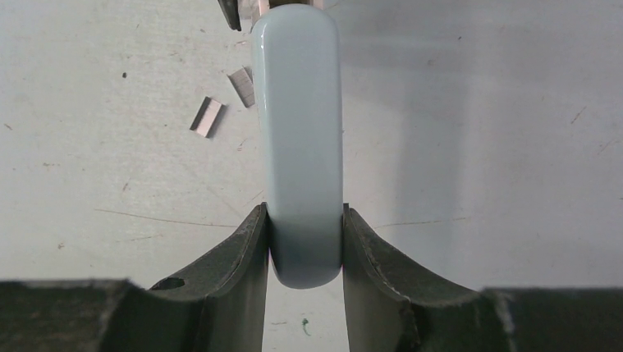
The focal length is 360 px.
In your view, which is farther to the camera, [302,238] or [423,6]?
[423,6]

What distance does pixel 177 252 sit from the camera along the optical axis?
248 mm

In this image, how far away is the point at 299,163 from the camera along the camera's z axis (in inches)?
4.68

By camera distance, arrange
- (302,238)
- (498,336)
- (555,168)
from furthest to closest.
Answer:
(555,168) → (302,238) → (498,336)

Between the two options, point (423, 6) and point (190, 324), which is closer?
point (190, 324)

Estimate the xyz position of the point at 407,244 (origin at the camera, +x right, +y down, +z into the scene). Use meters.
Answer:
(0.067, 0.047, 0.246)

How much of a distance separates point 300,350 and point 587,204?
22.4 cm

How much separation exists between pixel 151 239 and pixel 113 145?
0.07m

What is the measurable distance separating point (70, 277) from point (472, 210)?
288 mm

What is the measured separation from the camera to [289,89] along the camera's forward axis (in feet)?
0.36

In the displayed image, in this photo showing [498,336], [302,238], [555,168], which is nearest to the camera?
[498,336]

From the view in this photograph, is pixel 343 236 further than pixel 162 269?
No

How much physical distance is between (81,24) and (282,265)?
0.24m

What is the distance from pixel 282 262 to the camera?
12.9cm

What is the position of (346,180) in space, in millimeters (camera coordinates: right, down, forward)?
(24, 3, 246)

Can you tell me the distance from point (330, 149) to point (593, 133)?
22.7cm

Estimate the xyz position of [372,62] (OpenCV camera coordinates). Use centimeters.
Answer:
(4.2, -7.9, 24.5)

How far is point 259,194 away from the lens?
24.7 cm

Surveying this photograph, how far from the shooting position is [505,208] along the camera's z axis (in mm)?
245

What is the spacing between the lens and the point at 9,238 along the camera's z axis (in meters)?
0.25

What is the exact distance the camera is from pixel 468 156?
24.5 cm

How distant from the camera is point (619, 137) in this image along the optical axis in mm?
243

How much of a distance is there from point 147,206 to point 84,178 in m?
0.05
